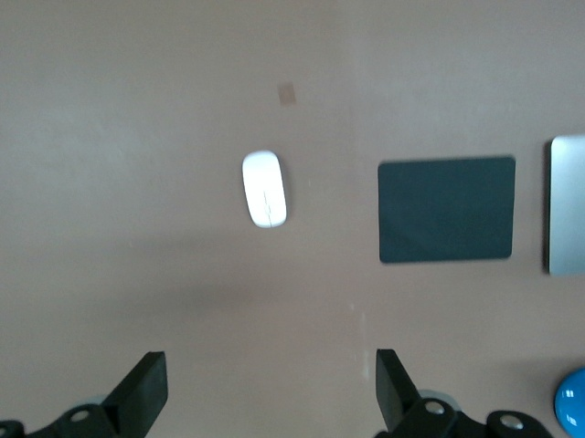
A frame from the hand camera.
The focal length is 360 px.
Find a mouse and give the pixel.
(264, 189)
